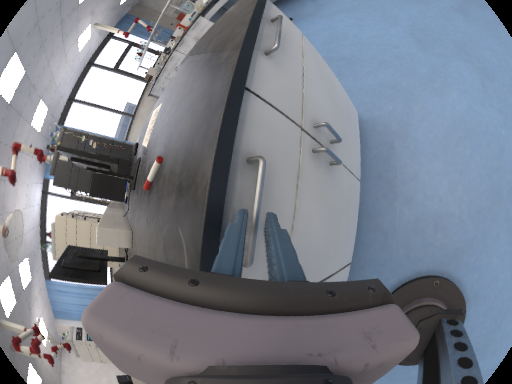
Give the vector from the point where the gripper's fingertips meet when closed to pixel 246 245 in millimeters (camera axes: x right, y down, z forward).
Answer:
(-14, 44, 46)

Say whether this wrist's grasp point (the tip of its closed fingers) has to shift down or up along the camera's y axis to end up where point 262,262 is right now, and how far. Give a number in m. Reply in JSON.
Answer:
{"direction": "down", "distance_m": 0.081}

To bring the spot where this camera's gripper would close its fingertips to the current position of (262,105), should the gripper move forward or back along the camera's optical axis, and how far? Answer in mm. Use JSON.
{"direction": "forward", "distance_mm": 64}

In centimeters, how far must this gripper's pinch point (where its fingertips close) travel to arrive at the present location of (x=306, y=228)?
20.2

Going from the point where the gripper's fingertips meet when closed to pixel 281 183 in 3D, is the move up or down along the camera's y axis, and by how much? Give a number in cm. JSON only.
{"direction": "up", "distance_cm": 4.7}

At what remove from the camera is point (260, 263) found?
273 millimetres

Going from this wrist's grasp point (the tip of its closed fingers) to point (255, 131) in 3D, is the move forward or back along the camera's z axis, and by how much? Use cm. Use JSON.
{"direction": "forward", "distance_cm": 5.4}

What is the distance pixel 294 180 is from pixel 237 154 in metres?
0.138

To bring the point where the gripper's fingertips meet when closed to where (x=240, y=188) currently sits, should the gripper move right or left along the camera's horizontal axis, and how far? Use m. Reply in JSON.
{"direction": "left", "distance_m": 0.021}

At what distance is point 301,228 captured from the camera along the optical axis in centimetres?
35.6

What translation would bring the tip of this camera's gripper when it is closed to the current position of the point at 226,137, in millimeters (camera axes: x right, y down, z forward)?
(-34, -96, -5)

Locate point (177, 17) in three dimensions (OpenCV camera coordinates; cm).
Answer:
(-250.5, -556.9, 340.3)

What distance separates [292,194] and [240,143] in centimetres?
14.3

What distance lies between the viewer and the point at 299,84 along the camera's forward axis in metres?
0.352

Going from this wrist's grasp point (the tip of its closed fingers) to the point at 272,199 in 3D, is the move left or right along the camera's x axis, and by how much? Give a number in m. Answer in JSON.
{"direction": "right", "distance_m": 0.026}

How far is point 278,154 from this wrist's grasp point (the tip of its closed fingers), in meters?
0.138

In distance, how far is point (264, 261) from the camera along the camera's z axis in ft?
0.915

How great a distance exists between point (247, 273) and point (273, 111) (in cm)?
26.8

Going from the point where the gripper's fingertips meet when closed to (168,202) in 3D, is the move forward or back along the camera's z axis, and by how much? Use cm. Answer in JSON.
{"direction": "forward", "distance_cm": 7.8}

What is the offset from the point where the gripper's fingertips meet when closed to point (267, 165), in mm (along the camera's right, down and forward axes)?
(18, -74, 73)
